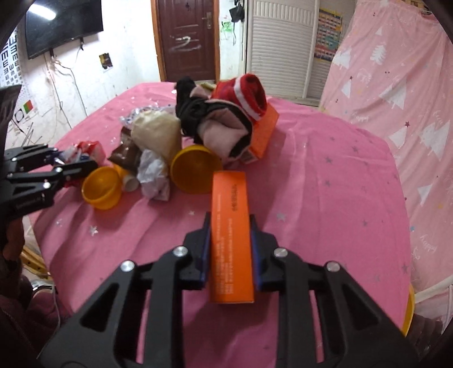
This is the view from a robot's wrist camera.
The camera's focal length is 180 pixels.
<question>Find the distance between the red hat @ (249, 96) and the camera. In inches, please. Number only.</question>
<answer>5.8</answer>
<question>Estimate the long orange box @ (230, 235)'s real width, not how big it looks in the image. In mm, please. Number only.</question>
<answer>23</answer>
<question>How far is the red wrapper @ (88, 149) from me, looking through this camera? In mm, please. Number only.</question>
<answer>145</answer>
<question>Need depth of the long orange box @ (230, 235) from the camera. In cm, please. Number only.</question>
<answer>9.6</answer>
